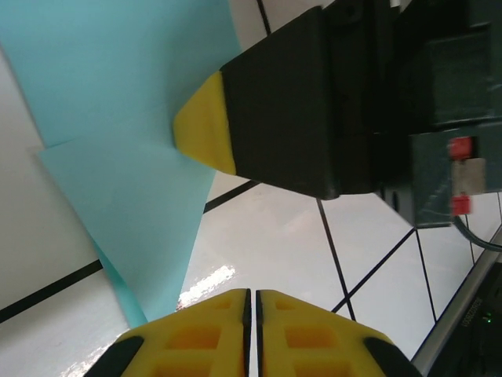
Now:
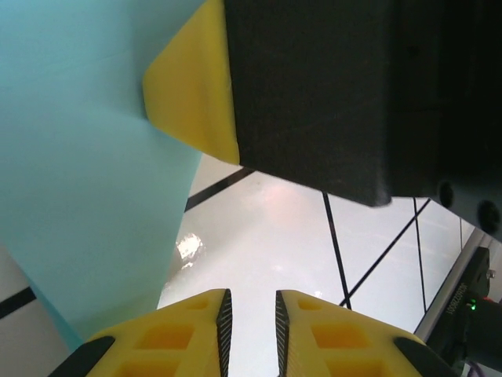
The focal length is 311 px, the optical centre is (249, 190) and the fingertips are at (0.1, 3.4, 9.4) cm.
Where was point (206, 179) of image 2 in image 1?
[220, 190]
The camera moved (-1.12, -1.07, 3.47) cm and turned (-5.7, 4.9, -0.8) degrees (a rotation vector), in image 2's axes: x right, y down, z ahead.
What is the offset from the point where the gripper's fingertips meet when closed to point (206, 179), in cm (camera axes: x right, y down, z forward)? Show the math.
Same point in image 1: (220, 190)
Lens distortion: small
Without the rotation = (220, 190) rotated by (5.7, -4.9, 0.8) degrees = (193, 158)
Disparity in y = 158 - 179 = -21 px
Pixels from centre = 158 - 190 = -32 px
Depth = (focal length * move down - pixels from centre * move ahead) / disparity = (311 * (-1.07) - (-32) * 3.47) / (-21) = (-332.77 - (-111.04)) / (-21) = -221.73 / (-21) = 10.6 cm
Right of the camera = (x - centre x) * depth / focal length = (206 - 249) * 10.6 / 311 = -1.5 cm
Down from the camera = (y - centre y) * depth / focal length = (179 - 190) * 10.6 / 311 = -0.4 cm
From the fingertips = (right, down, depth) - fingertips = (-1.5, -0.4, 10.6) - (0.1, 3.4, 9.4) = (-1.6, -3.8, 1.2) cm
Between the fingers? no
